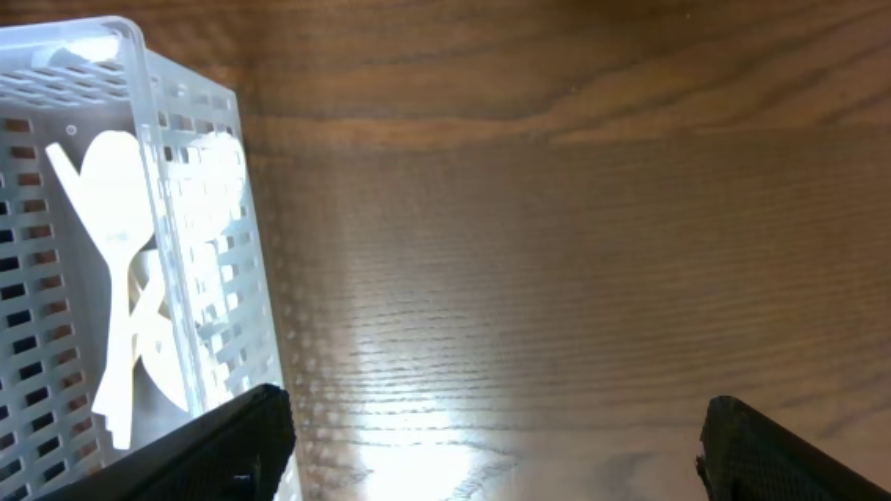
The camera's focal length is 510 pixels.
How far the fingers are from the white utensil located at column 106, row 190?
~10 in
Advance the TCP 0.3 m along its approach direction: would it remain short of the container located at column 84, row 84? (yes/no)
no
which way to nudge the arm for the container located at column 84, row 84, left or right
left
